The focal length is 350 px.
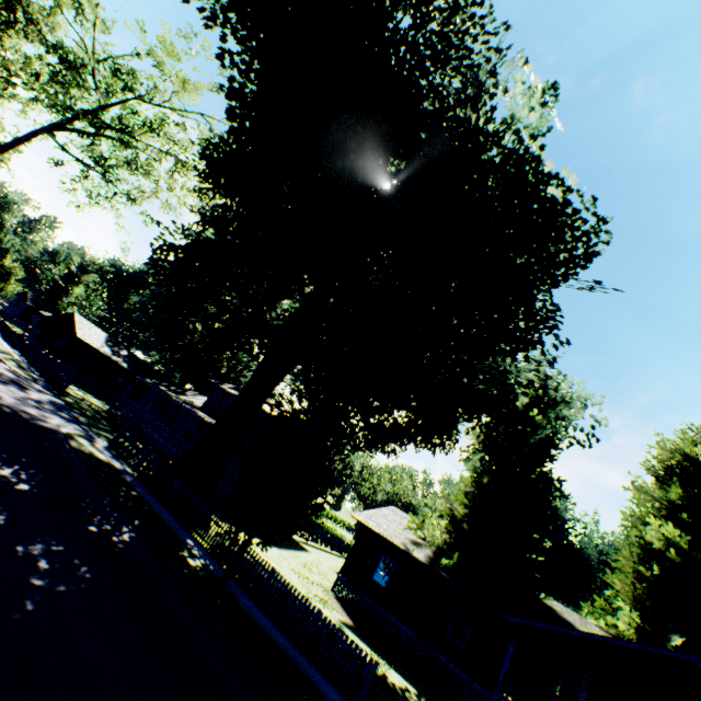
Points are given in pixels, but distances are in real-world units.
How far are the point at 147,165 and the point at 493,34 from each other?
27.1 m

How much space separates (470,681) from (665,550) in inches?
713

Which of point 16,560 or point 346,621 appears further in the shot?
point 346,621

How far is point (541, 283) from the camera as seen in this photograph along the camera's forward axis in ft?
52.5

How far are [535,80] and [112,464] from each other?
27.4m

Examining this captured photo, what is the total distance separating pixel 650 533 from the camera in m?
26.5

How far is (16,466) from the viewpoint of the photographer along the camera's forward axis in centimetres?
1192

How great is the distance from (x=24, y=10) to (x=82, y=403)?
88.3 feet

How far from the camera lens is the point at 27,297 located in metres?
76.9

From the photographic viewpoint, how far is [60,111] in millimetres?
23578

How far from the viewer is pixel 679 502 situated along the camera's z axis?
26.4 m

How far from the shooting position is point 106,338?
156 feet

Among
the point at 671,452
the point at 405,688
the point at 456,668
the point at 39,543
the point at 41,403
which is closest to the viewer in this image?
the point at 39,543

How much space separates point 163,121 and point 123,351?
117ft

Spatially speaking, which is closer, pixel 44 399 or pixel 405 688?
pixel 405 688

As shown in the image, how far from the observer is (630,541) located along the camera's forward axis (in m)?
27.3

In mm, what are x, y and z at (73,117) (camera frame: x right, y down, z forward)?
(-17840, -15014, 22609)

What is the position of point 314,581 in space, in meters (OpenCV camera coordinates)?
(-2.25, 14.60, 22.19)

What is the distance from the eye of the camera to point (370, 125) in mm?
14945

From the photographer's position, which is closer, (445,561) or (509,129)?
(509,129)

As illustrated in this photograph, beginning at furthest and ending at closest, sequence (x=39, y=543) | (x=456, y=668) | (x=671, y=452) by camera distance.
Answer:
(x=671, y=452) → (x=456, y=668) → (x=39, y=543)

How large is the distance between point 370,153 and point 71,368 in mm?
40688

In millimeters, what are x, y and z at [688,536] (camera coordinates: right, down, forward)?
(22972, 12621, 23828)
